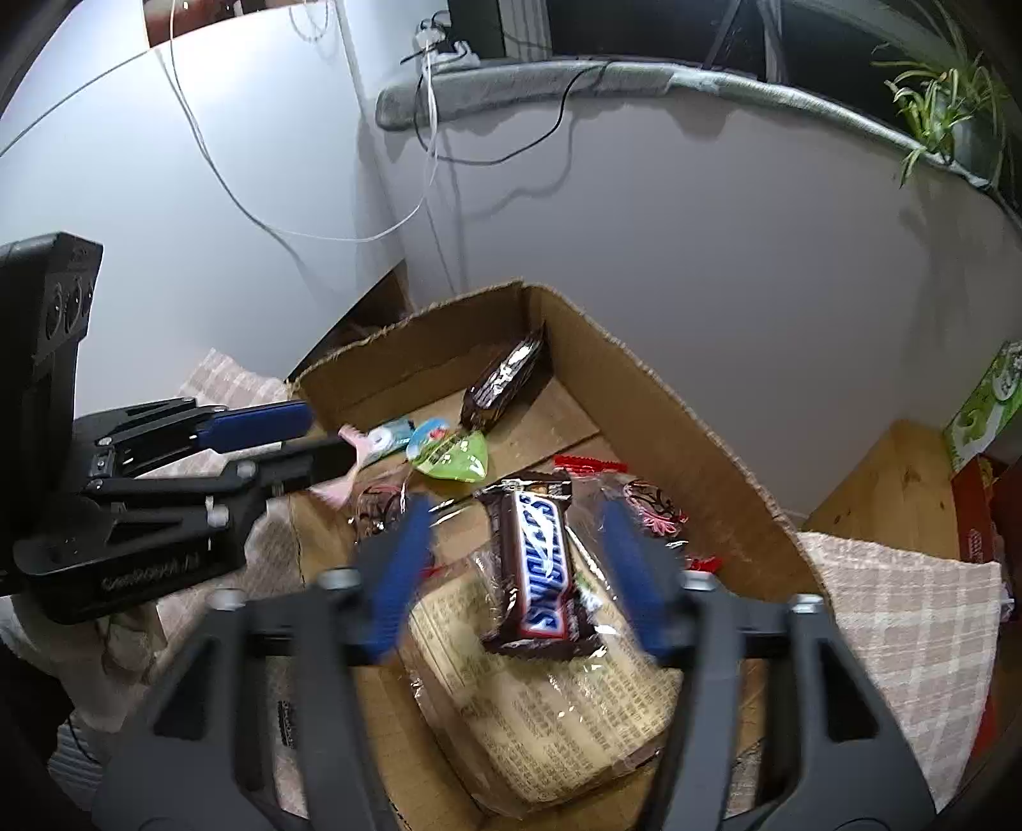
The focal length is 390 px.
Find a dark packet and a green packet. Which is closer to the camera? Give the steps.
Dark packet: at (544, 619), depth ≈ 11.6 cm
Green packet: at (459, 454), depth ≈ 20.5 cm
Compare the depths: 11.6 < 20.5
Closer to the camera: dark packet
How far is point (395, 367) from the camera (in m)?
0.240
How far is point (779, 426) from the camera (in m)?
0.601
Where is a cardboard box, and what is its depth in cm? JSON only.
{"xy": [601, 402], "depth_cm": 22.0}
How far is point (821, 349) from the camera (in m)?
0.461
